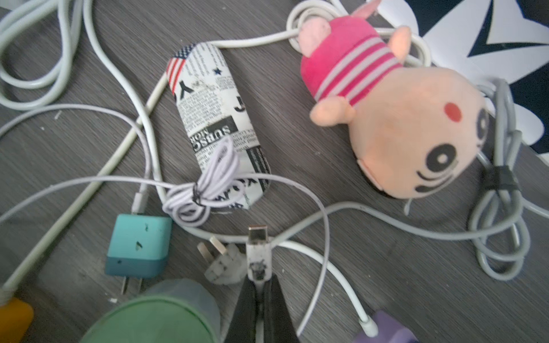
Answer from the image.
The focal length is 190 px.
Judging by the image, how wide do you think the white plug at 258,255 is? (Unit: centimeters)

approx. 1 cm

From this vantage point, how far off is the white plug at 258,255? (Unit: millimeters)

approx. 77 mm

